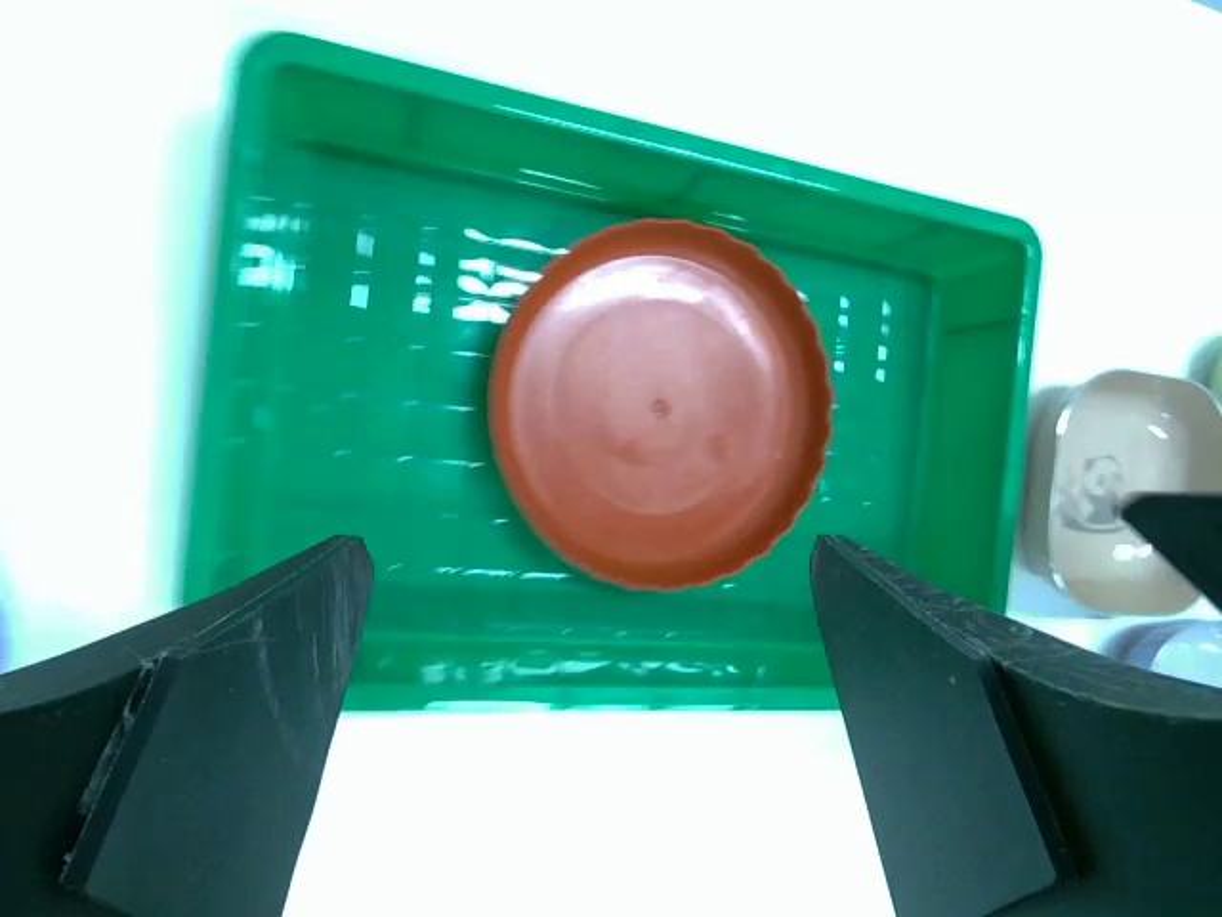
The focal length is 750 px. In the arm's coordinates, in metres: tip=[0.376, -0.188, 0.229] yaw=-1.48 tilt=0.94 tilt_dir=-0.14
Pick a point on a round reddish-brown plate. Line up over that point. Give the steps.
Round reddish-brown plate: pixel (659, 425)
Going straight down, the gripper lands at: (470, 511)
Offset right in the picture: about 0.092 m
Offset up in the picture: about 0.042 m
Picture right, in the arm's axes = (cos(yaw), sin(yaw)) = (cos(-1.48), sin(-1.48)) = (0.091, -0.996)
Picture up, in the arm's axes = (-sin(yaw), cos(yaw)) = (0.996, 0.091)
Move = offset right * picture right + offset up * picture up = 0.092 * (0.091, -0.996) + 0.042 * (0.996, 0.091) = (0.050, -0.088) m
New position = tip + move = (0.376, -0.188) + (0.050, -0.088) = (0.426, -0.276) m
Distance to move = sqrt(0.050^2 + (-0.088)^2) = 0.101 m
Lined up already (within 0.02 m)? 0.101 >= 0.02, so no
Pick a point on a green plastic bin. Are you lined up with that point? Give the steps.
Green plastic bin: pixel (573, 660)
Going straight down, the gripper lands at: (470, 511)
Offset right in the picture: about 0.045 m
Offset up in the picture: about -0.068 m
Picture right, in the arm's axes = (cos(yaw), sin(yaw)) = (cos(-1.48), sin(-1.48)) = (0.091, -0.996)
Picture up, in the arm's axes = (-sin(yaw), cos(yaw)) = (0.996, 0.091)
Move = offset right * picture right + offset up * picture up = 0.045 * (0.091, -0.996) + (-0.068) * (0.996, 0.091) = (-0.064, -0.051) m
New position = tip + move = (0.376, -0.188) + (-0.064, -0.051) = (0.312, -0.239) m
Distance to move = sqrt((-0.064)^2 + (-0.051)^2) = 0.082 m
Lined up (within 0.02 m)? 0.082 >= 0.02, so no
